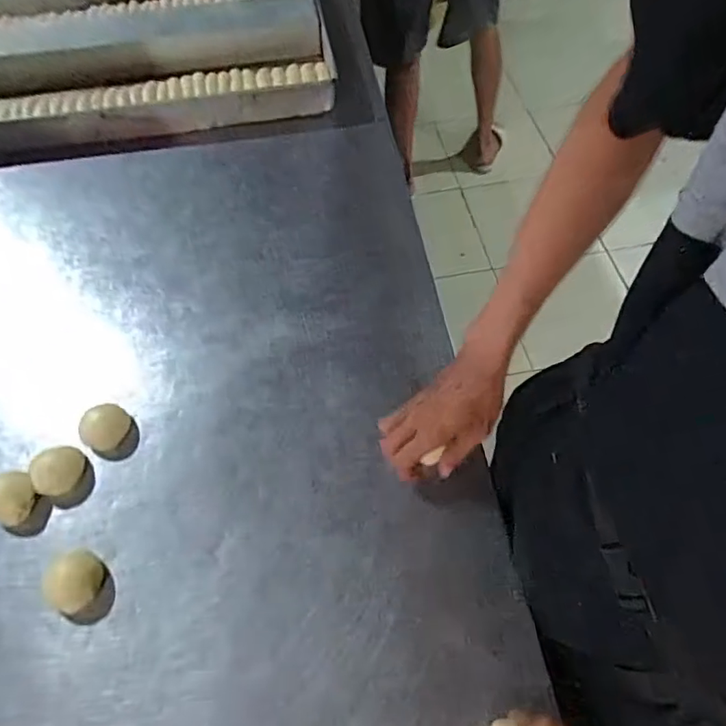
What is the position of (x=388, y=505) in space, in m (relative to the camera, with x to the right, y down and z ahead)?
(0.027, 0.150, 0.562)

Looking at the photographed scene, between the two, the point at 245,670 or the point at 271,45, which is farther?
the point at 271,45

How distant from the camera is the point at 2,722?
18.81 inches

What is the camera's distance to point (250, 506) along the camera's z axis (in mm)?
568

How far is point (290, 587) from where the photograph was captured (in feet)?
1.717

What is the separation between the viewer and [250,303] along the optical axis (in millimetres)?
696

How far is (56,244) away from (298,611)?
607mm

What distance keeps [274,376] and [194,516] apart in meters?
0.184

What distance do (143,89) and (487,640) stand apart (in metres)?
0.926

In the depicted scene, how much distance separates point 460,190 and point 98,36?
1.285 meters

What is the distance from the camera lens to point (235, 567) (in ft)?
1.757

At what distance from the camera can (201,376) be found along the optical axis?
64.5 cm

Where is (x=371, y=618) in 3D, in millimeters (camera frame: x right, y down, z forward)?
(8, 243, 509)

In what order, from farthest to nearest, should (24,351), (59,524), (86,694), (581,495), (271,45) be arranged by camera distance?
(271,45) → (24,351) → (59,524) → (86,694) → (581,495)

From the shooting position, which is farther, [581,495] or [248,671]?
[248,671]

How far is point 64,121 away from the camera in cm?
81.6

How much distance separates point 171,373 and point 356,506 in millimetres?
278

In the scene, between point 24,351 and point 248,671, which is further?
point 24,351

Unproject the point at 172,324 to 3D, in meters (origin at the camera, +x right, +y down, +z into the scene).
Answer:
(-0.244, -0.050, 0.686)

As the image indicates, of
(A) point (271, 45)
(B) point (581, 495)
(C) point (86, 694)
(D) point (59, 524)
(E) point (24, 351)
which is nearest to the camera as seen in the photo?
(B) point (581, 495)

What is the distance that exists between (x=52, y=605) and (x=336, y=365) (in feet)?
1.259

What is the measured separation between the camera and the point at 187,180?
31.78 inches

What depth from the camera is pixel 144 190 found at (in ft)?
2.644
